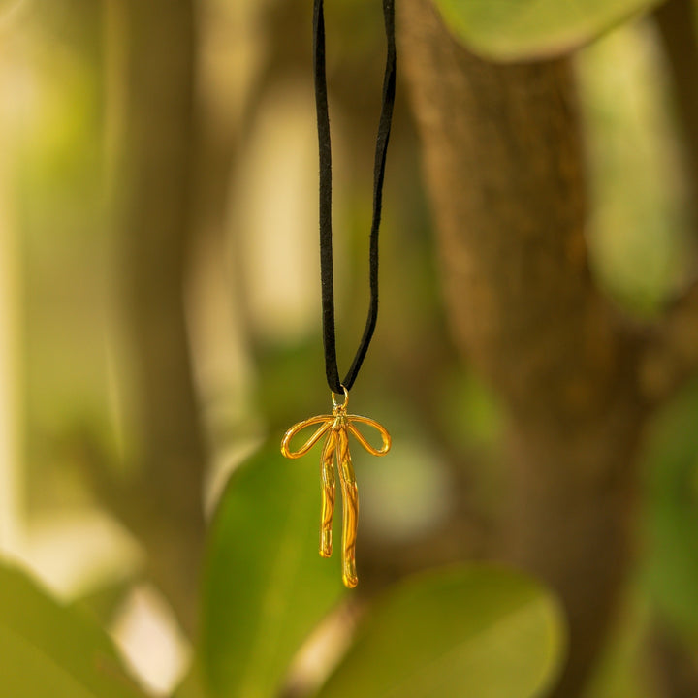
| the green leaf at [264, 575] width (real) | 4.0 centimeters |
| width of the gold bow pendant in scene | 2.6 centimeters |
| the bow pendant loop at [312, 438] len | 1.6 centimeters |
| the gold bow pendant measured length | 4.9 centimeters |
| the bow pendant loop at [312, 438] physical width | 0.7 centimeters |
